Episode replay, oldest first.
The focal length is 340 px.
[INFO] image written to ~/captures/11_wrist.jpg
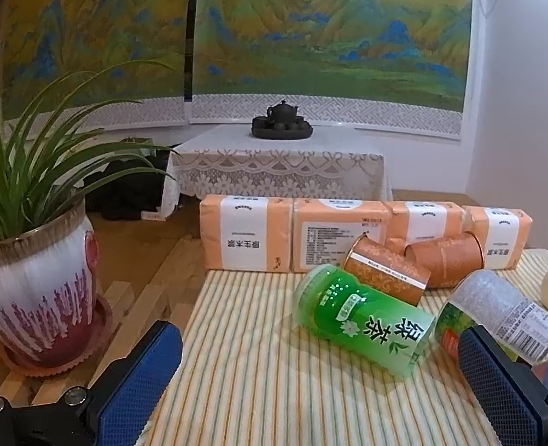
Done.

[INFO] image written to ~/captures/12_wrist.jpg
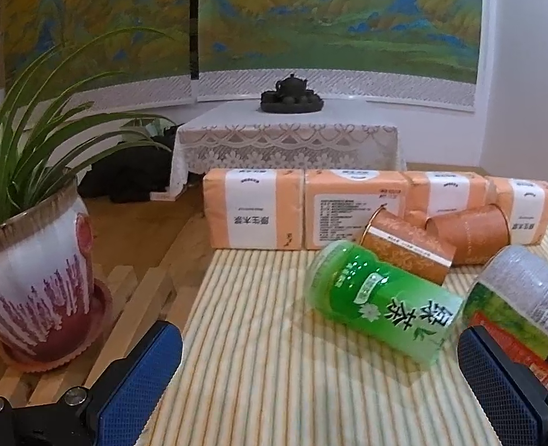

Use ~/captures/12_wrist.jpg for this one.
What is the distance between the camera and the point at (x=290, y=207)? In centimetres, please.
36 cm
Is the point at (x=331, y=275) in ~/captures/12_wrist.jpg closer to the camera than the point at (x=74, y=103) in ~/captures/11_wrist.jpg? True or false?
true
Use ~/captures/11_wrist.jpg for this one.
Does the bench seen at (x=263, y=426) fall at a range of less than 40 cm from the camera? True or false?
true
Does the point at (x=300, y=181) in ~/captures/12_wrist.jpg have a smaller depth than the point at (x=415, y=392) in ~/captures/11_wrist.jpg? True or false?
false
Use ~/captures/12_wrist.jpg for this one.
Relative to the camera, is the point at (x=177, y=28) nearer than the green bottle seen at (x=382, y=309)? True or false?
false
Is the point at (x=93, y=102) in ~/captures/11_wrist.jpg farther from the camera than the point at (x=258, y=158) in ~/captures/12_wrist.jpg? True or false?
true
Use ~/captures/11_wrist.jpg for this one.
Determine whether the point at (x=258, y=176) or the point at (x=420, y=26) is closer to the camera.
the point at (x=258, y=176)
